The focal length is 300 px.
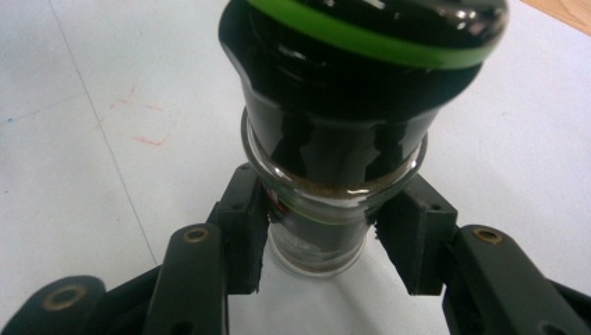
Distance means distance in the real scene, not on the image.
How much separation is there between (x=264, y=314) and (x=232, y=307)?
0.043 feet

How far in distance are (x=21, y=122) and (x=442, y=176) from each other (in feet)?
0.756

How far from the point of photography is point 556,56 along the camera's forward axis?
189 mm

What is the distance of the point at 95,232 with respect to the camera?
0.448ft

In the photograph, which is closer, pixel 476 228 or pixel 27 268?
pixel 476 228

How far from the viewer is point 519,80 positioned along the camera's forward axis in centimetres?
18.0

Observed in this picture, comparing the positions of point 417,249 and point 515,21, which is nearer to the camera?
point 417,249

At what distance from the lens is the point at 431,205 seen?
7.3 cm

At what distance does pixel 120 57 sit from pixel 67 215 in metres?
0.110

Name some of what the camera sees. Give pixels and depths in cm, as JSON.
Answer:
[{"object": "little spice jar", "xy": [335, 140], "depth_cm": 4.6}]

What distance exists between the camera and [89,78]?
18.8 cm

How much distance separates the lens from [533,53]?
19.1 cm

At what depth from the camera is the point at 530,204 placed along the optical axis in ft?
0.458

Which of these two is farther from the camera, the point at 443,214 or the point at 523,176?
the point at 523,176

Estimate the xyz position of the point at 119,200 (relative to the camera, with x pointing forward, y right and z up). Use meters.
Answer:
(0.145, -0.084, -0.015)

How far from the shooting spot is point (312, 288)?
123 mm

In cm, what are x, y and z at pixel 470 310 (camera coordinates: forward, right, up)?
(6.2, 3.6, -2.9)

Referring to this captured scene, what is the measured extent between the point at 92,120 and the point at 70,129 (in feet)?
0.040
